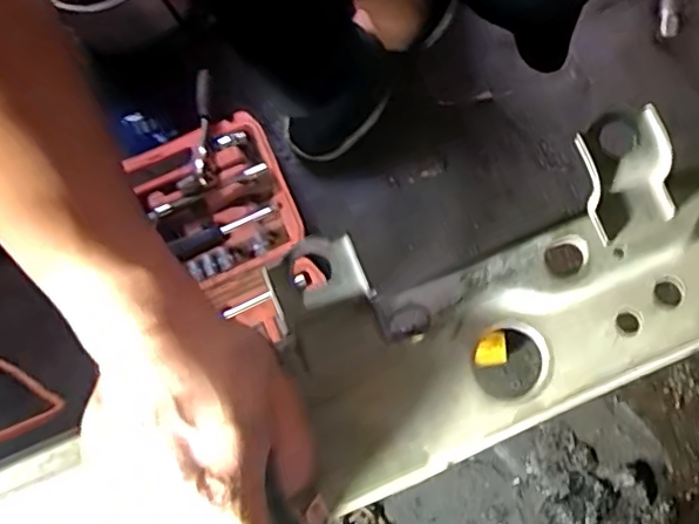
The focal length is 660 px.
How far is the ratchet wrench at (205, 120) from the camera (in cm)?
76.4
